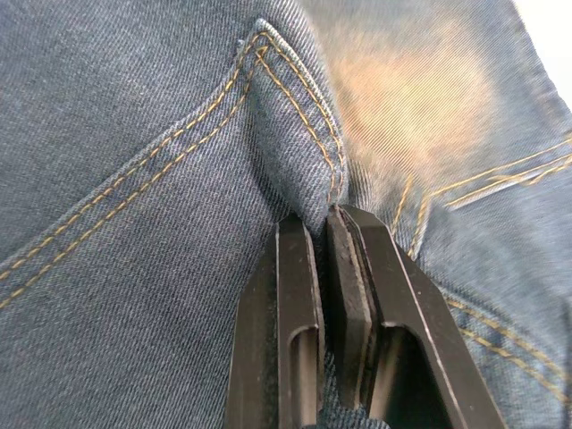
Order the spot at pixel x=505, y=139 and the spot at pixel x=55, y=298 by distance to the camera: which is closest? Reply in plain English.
The spot at pixel x=55, y=298 is in front.
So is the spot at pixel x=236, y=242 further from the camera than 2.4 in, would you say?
Yes
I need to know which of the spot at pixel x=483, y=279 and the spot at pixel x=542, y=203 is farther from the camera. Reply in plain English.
The farther one is the spot at pixel x=542, y=203.
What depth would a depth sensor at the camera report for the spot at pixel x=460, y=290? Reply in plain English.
The camera is 4 in from the spot at pixel x=460, y=290.
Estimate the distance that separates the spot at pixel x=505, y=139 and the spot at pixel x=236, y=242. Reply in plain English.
They're about 4 in apart.
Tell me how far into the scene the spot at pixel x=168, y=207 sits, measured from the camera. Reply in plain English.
About 4 in from the camera.
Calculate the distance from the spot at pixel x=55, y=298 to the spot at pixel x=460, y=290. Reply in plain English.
Around 4 in, point to point.
